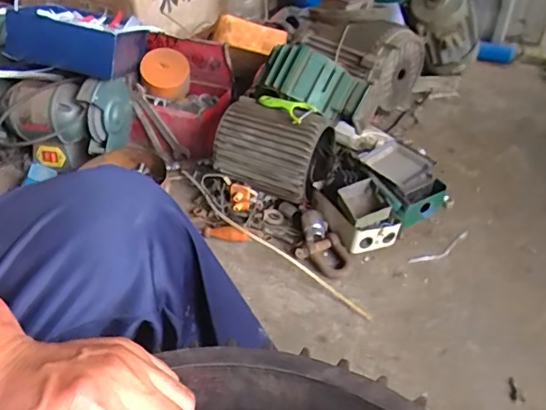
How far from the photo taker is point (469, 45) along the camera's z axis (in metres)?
1.201

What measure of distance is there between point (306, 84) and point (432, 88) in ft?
1.718

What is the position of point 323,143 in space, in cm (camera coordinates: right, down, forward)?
(10.8, -13.4, 111.1)

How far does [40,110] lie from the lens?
109.4 centimetres

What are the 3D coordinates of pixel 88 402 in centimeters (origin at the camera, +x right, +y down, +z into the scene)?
(-8.4, 8.9, 22.6)

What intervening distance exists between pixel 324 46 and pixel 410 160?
0.480m

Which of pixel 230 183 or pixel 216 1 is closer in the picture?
pixel 230 183

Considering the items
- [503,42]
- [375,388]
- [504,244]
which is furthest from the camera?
[503,42]

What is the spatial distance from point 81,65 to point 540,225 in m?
0.983

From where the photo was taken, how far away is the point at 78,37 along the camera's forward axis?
3.430 feet

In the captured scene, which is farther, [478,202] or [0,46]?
[0,46]

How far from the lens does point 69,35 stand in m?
1.050

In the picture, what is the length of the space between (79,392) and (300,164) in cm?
77.8

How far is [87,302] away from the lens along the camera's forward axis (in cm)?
34.3

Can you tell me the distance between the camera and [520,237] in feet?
3.218

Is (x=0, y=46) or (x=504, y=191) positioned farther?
(x=0, y=46)

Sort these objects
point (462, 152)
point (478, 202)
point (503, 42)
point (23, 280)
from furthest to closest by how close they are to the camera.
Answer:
point (503, 42), point (462, 152), point (478, 202), point (23, 280)

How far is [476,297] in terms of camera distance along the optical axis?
878 millimetres

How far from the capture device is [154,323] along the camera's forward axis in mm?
373

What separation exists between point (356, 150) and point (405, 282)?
1.215ft

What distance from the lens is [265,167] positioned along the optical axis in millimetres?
1001

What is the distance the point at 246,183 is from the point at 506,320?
0.525m

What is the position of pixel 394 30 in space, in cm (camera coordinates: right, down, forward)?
(27.4, -39.6, 117.4)
